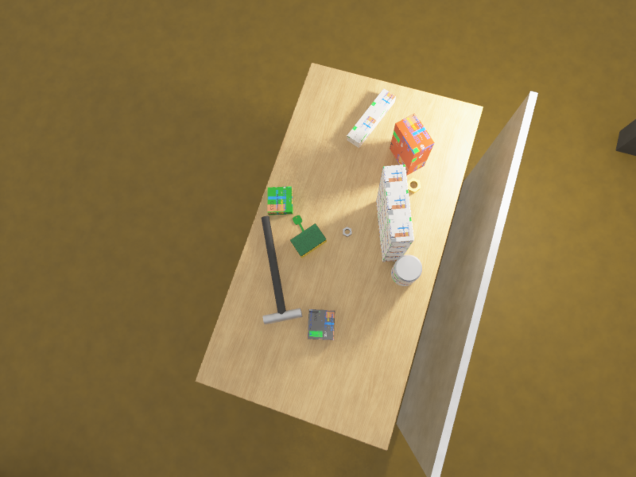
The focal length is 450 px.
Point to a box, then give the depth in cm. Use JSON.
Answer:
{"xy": [321, 324], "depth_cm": 128.2}

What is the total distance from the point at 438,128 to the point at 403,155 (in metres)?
0.190

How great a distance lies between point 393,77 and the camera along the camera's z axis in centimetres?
217.4

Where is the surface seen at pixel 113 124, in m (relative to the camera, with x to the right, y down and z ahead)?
(-0.998, -0.556, 2.215)

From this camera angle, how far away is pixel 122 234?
2090mm

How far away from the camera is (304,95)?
1.468 m

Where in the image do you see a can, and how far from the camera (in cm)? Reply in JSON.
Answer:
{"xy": [406, 270], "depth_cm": 121.6}

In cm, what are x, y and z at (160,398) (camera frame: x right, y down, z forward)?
(-66.8, 67.8, 192.2)

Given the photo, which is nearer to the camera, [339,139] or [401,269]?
[401,269]

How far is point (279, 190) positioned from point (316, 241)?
0.648 feet

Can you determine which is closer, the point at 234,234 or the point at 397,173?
the point at 397,173

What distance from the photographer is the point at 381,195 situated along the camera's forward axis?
3.899 feet

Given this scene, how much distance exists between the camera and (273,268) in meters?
1.327

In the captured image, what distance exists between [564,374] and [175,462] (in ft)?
5.330

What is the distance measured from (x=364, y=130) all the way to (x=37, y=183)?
167.8cm

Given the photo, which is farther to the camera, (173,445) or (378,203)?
(173,445)

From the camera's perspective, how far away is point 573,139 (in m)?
2.051

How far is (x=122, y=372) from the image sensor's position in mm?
1955

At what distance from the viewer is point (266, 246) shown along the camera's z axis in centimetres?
134.7

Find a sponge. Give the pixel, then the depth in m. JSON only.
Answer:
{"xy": [308, 240], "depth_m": 1.327}
